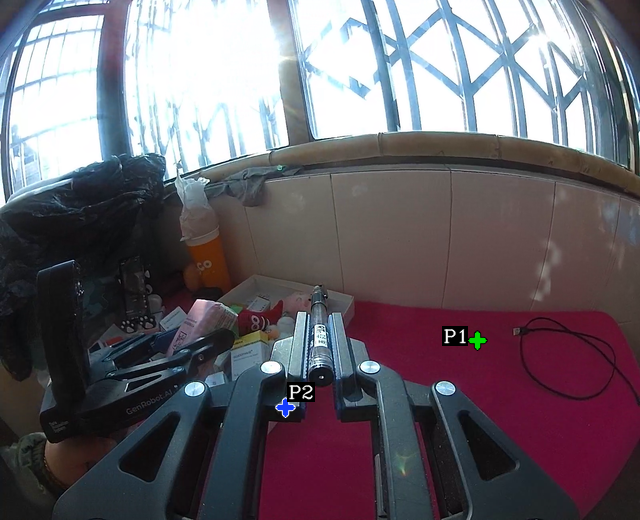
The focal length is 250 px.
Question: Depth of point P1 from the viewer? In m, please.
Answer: approx. 0.326 m

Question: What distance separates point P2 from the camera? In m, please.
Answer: approx. 0.069 m

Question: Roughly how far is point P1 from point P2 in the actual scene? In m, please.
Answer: approx. 0.382 m

